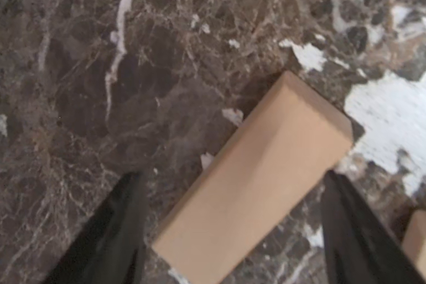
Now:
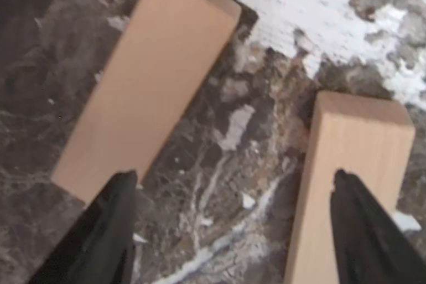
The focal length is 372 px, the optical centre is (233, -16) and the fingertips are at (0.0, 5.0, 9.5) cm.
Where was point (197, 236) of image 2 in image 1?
out of view
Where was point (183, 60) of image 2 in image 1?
[296, 167]
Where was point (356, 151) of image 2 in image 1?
out of view
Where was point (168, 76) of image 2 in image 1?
[280, 179]
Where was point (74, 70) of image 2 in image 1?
[182, 147]
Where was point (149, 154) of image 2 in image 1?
[248, 244]
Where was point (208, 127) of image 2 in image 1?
[300, 222]
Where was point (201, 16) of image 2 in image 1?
[320, 134]
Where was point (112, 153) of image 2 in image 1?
[214, 236]
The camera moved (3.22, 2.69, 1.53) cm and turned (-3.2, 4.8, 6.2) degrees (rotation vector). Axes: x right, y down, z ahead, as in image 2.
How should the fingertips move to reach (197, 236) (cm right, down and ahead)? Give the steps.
Same point in image 1: out of view, so can't triangulate
Depth ~ 15.5 cm
Right of the camera ~ -1.5 cm
Down from the camera ~ 9.8 cm
Offset = (right, down, depth) - fingertips = (-1.5, 9.8, 15.5) - (0.0, 5.0, 9.5) = (-1.5, 4.8, 6.0) cm
If I closed now, would that point be between the fingertips? no
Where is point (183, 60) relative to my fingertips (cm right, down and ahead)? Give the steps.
Same point in image 1: (296, 167)
Lens distortion: small
Corrected for the turn = (296, 167) rotated by (3.2, -4.8, -6.2) degrees = (281, 134)
Parallax in x = 281 - 183 = 98 px
Pixels from centre = 281 - 233 = 48 px
Depth = (focal length * move right - pixels from centre * move ahead) / parallax = (372 * 3.22 - 48 * 1.53) / 98 = (1197.84 - 73.44) / 98 = 1124.4 / 98 = 11.5 cm
Right of the camera ~ -1.6 cm
Down from the camera ~ 2.2 cm
Offset = (right, down, depth) - fingertips = (-1.6, 2.2, 11.5) - (0.0, 5.0, 9.5) = (-1.6, -2.8, 2.0) cm
If I closed now, would that point be between the fingertips? no
